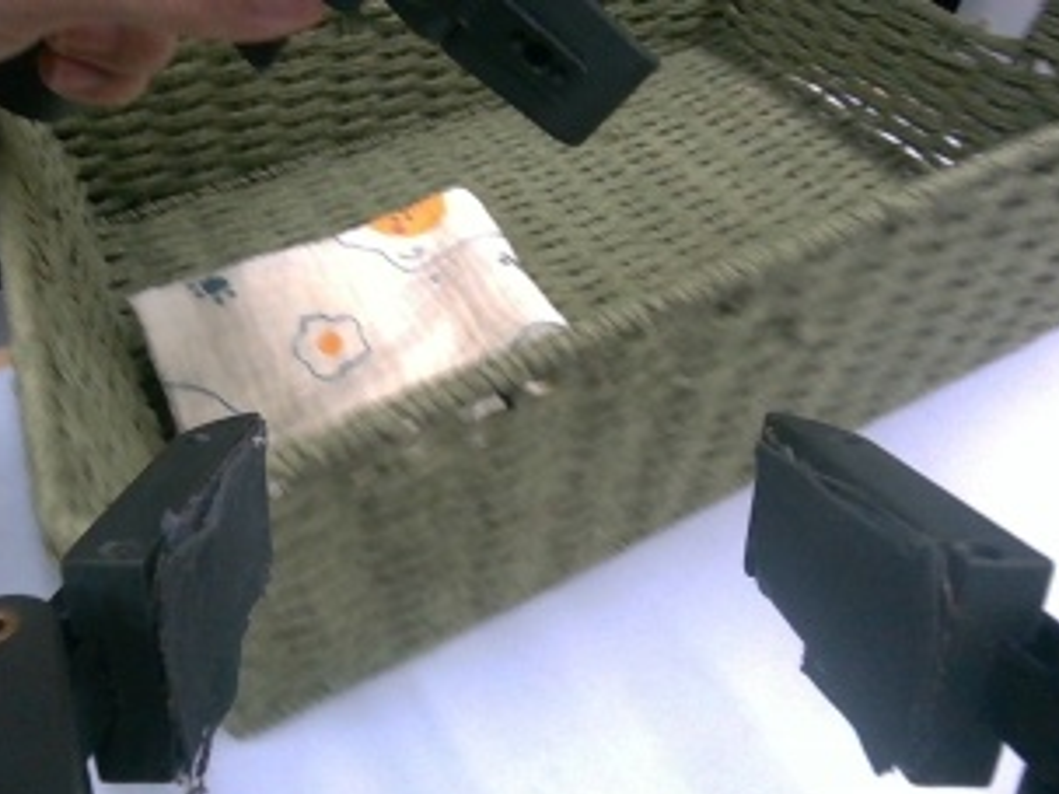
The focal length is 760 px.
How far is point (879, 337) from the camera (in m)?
0.219
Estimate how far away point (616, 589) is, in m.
0.242
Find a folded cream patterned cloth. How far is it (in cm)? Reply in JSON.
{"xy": [354, 320], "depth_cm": 28.6}
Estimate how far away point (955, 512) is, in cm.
7.2
